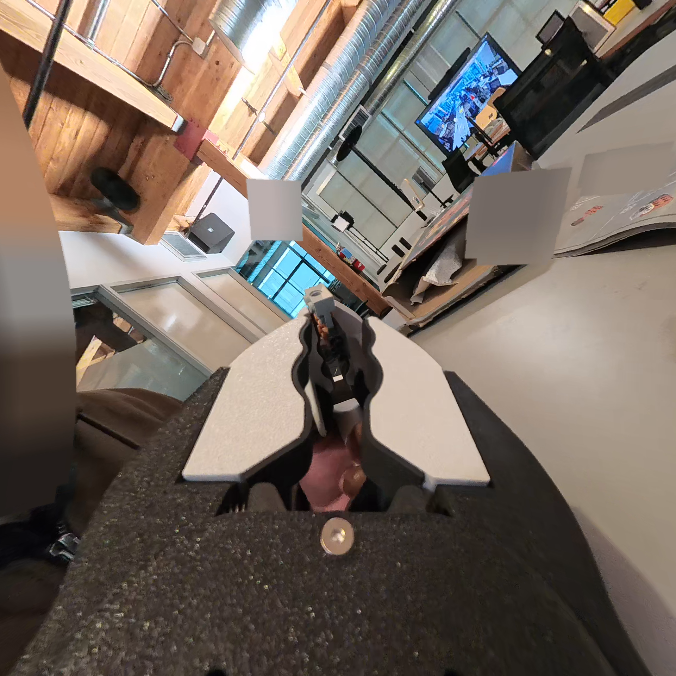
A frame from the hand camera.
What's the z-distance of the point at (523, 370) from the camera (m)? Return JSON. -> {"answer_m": 0.222}
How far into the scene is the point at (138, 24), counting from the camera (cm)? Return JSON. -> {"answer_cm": 223.6}
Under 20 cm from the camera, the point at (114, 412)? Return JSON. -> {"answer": false}
